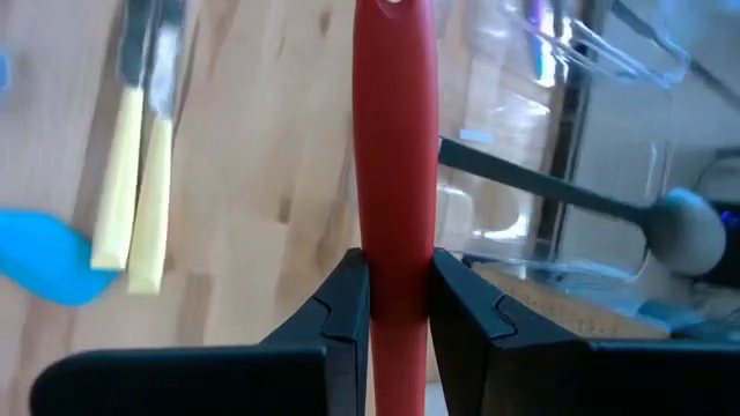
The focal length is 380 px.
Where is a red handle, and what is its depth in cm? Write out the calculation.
Location: (394, 75)
Edge pixels: (360, 208), (434, 208)
Size in the image = 434 - 360 = 74 px
Real size ~ 2.0 cm
Distance = focal length * real size / size in the image = 380 * 2.0 / 74 = 10.3 cm
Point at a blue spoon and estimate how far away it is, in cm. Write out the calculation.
Location: (44, 249)
Edge pixels: (28, 291), (67, 228)
Size in the image = sqrt((67 - 28)**2 + (291 - 228)**2) = 74 px
Real size ~ 4.0 cm
Distance = focal length * real size / size in the image = 380 * 4.0 / 74 = 20.5 cm
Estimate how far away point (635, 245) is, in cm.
32.1
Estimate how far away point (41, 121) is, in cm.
21.2
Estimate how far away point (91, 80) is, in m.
0.221
